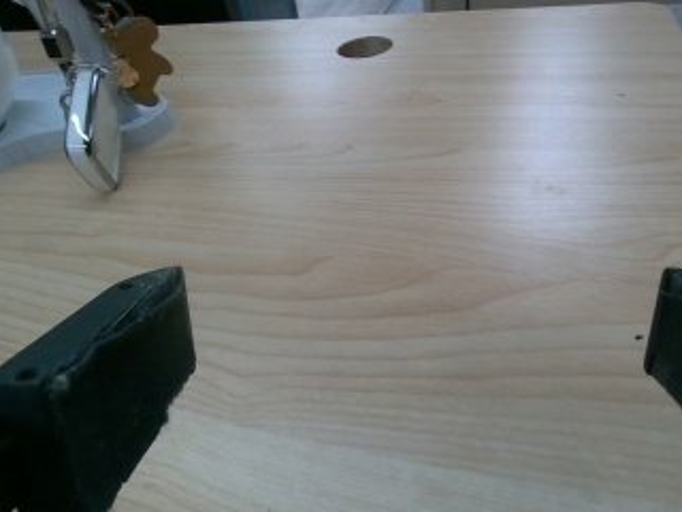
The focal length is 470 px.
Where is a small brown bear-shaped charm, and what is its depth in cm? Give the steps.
Pixel: (141, 65)
Edge pixels: (116, 70), (157, 54)
Apparent size = sqrt((157 - 116)^2 + (70 - 54)^2) = 44 px
Physical size: about 3.0 cm
Depth = focal length * physical size / apparent size = 470 * 3.0 / 44 = 32.0 cm
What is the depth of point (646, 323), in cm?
17.3
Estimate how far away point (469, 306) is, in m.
0.189
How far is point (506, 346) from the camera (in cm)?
17.3
